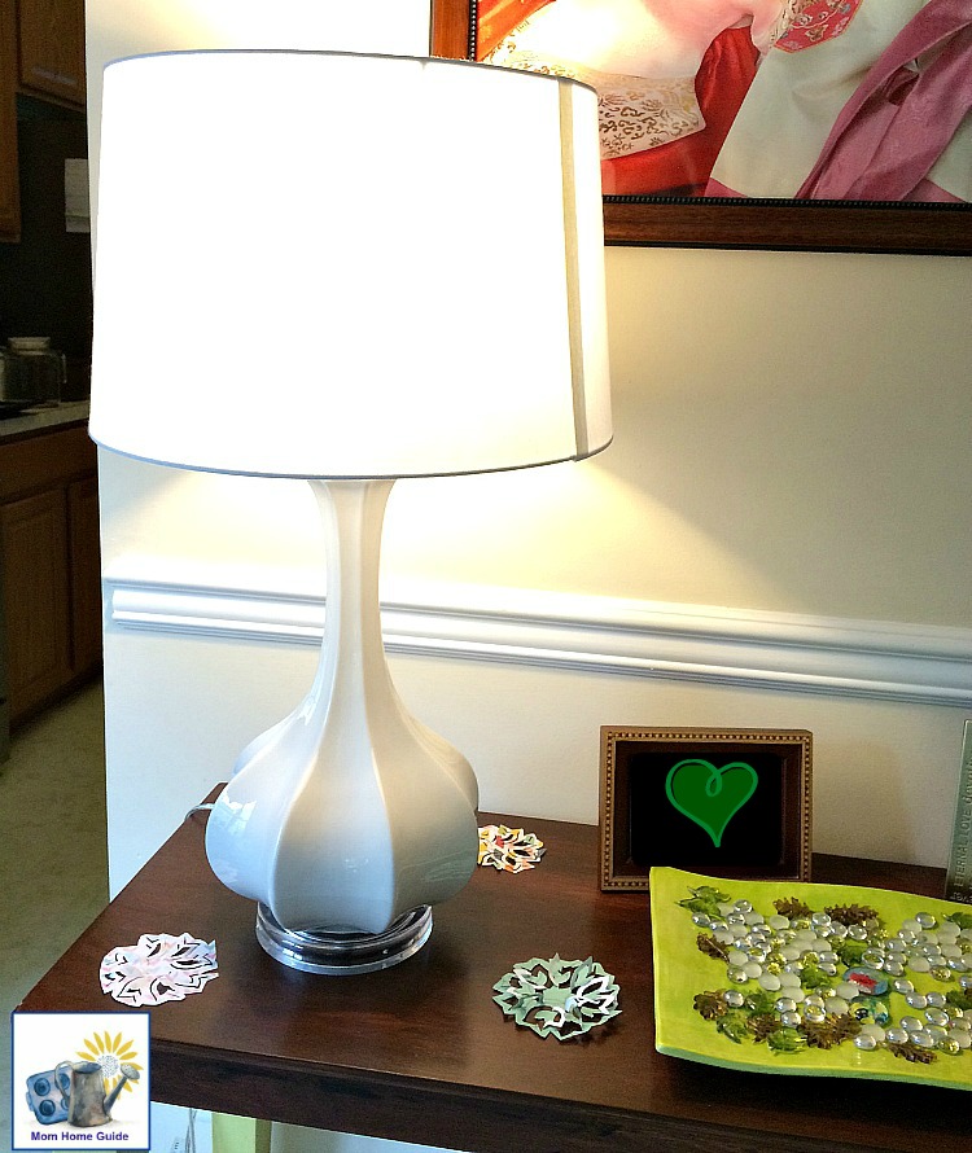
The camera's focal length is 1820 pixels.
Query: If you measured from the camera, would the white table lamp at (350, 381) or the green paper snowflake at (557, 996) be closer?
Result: the white table lamp
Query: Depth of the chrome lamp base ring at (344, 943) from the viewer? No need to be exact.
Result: 150 centimetres
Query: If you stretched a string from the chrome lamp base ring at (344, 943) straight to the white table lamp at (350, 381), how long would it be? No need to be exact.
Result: 51 centimetres
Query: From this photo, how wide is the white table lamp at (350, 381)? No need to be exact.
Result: 35 centimetres
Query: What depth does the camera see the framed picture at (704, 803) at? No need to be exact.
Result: 160 centimetres
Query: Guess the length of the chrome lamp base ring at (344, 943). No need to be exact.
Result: 14 centimetres
